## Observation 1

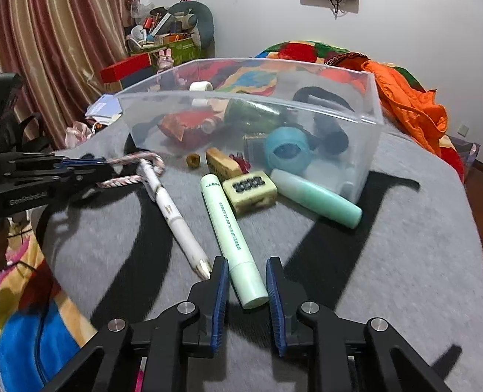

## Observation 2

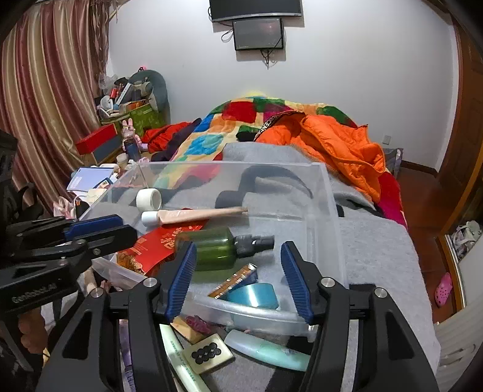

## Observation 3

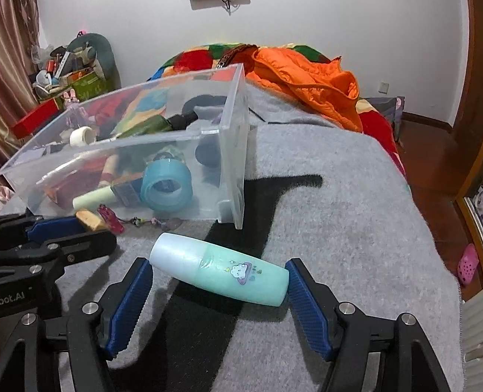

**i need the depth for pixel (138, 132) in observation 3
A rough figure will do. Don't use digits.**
Twenty centimetres.

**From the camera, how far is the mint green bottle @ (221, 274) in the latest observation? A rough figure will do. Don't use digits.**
Ten centimetres.

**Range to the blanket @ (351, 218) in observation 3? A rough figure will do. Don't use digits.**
Fifteen centimetres.

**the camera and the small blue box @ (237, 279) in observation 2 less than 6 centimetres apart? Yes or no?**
No.

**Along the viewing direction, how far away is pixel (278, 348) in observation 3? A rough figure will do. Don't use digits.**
Ten centimetres.

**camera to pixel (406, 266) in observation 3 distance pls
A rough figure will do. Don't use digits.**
Twelve centimetres.

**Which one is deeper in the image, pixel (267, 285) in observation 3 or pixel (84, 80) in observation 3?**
Pixel (84, 80) in observation 3.

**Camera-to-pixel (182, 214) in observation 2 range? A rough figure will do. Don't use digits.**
Twenty-four centimetres.

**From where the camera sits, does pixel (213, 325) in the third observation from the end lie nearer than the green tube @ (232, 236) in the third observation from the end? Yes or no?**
Yes.

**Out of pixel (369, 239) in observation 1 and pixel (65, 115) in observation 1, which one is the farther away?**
Pixel (65, 115) in observation 1.

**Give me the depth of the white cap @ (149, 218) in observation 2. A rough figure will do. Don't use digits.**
Twenty-three centimetres.

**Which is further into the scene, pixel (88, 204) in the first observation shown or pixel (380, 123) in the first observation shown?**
Pixel (88, 204) in the first observation shown.

